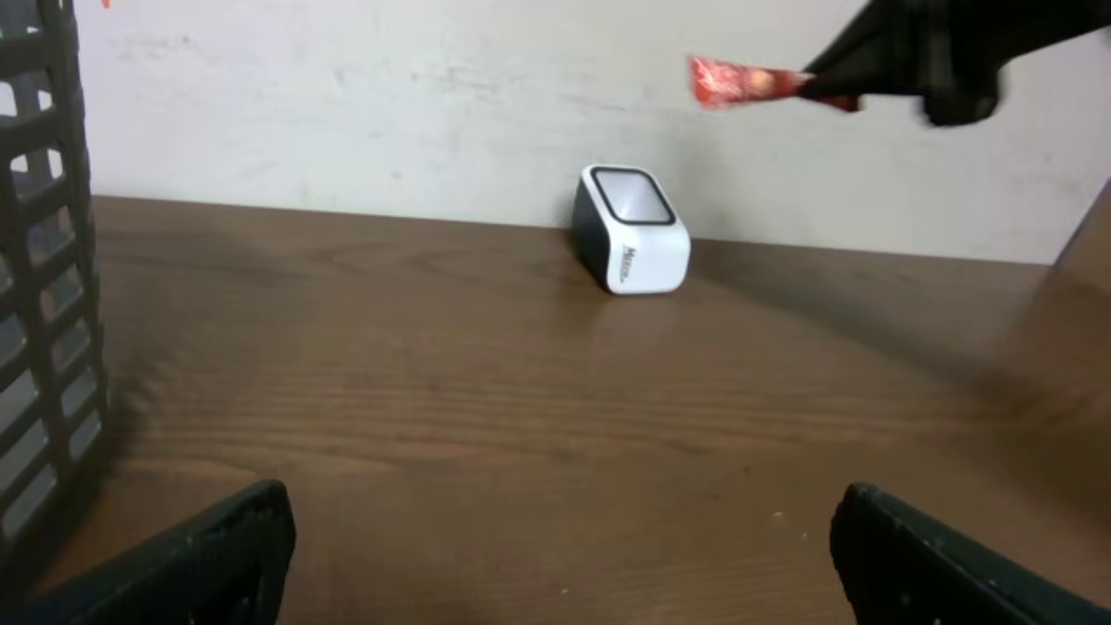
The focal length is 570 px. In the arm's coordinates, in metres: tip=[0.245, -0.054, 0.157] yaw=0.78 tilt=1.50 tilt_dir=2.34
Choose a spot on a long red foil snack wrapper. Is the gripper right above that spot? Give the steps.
Long red foil snack wrapper: at (735, 89)
Where the gripper would land: below the picture
Error right in the picture ≈ 0.115 m
Error up in the picture ≈ 0.353 m
Picture right, in the arm's axes = (cos(yaw), sin(yaw)) = (cos(0.78), sin(0.78)) = (0.711, 0.703)
Picture up, in the arm's axes = (-sin(yaw), cos(yaw)) = (-0.703, 0.711)
Move = error right × picture right + error up × picture up = 0.115 × (0.711, 0.703) + 0.353 × (-0.703, 0.711) = (-0.166, 0.332) m
New position = tip + move = (0.245, -0.054) + (-0.166, 0.332) = (0.079, 0.278) m
Distance to move = √((-0.166)² + 0.332²) = 0.371 m
Lined up (within 0.02 m)? 0.371 ≥ 0.02, so no
